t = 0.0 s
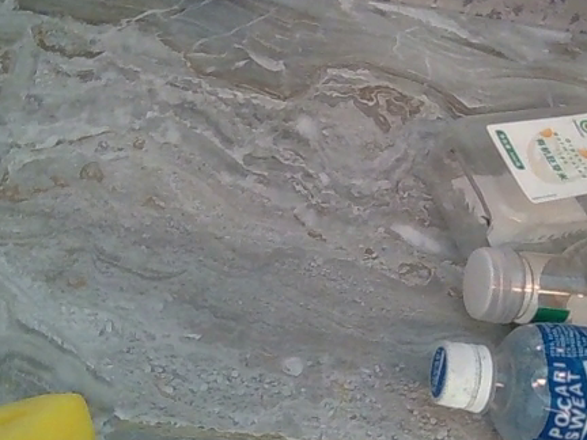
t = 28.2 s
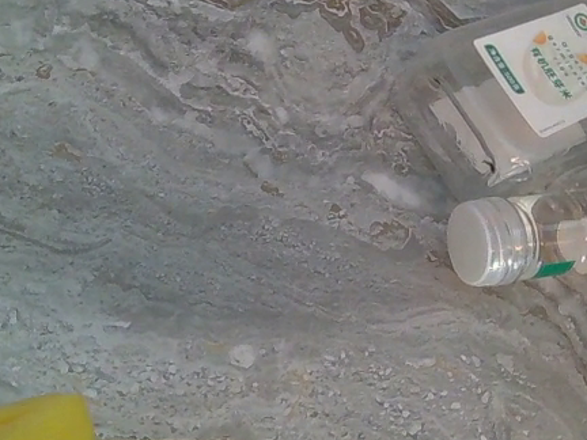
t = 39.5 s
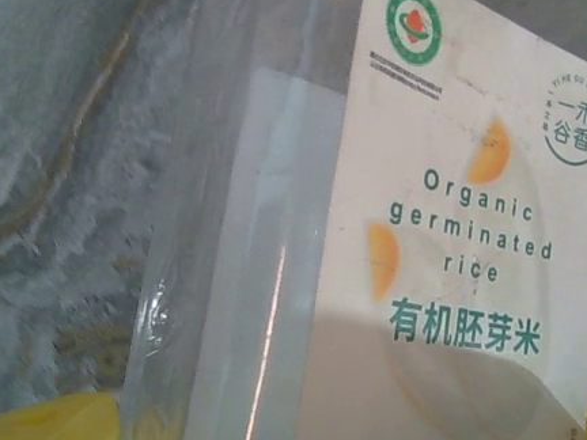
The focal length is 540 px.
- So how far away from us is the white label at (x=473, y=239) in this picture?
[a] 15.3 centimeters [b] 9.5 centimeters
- b
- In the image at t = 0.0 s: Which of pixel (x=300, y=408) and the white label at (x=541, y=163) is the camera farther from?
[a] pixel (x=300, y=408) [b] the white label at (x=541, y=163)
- b
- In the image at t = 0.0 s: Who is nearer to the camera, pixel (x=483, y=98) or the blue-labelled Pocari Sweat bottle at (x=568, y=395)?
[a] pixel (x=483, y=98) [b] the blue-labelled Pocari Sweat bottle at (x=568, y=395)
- b
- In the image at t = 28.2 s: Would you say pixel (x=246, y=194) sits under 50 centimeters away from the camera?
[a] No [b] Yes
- b
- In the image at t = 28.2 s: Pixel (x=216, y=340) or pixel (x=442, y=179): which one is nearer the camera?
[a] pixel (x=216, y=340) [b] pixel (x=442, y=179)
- a
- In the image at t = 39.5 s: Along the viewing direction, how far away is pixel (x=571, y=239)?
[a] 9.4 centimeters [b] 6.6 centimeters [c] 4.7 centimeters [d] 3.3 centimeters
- a
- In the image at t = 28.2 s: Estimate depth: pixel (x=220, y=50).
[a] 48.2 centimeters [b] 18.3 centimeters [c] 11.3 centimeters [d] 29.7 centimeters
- d
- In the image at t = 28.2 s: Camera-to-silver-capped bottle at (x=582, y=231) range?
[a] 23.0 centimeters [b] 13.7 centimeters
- a
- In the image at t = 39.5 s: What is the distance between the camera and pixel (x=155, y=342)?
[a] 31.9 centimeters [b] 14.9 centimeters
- b
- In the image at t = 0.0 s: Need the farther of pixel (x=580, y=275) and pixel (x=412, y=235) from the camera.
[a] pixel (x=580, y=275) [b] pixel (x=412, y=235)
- b
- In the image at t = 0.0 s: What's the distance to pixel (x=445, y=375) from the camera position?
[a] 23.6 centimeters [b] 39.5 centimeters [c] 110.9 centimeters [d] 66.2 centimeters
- a
